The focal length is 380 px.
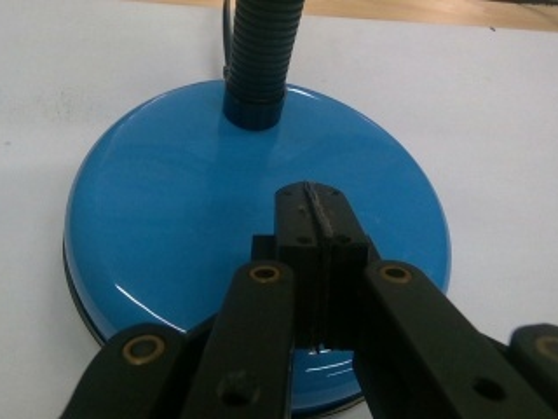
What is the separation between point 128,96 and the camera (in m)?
0.188

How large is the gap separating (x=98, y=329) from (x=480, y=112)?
237mm

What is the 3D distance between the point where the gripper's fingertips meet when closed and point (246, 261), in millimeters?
21

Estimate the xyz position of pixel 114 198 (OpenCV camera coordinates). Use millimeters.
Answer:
(-53, -4, 120)

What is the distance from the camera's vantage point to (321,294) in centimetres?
8.0

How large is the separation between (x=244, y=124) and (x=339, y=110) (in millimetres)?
45

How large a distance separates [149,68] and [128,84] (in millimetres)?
18

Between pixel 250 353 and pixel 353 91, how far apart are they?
200 millimetres

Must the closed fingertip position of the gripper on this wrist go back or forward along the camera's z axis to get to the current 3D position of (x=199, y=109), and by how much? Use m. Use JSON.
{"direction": "forward", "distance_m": 0.041}

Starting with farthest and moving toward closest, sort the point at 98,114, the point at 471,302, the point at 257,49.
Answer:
the point at 98,114, the point at 471,302, the point at 257,49

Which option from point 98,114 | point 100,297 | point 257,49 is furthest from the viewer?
point 98,114

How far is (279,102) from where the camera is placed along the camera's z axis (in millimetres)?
148

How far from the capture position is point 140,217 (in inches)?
4.65

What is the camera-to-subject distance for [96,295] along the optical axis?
106mm

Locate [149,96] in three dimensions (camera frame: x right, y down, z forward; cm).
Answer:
(-6.6, -5.7, 19.0)

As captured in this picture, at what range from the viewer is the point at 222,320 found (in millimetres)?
61

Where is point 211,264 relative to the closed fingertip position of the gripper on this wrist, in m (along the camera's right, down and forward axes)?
(-0.026, 0.014, 0.001)

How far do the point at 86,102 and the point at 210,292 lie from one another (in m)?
0.129

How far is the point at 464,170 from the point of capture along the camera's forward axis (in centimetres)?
19.9

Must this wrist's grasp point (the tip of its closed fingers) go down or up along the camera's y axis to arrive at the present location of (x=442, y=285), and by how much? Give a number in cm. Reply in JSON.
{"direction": "down", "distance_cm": 2.3}

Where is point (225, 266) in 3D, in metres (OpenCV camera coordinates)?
(-0.016, 0.017, 0.113)

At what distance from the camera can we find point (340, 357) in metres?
0.106

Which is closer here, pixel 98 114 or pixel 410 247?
pixel 410 247

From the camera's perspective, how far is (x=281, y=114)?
0.160 metres

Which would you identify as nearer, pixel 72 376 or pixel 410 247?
pixel 72 376

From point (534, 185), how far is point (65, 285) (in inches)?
8.78
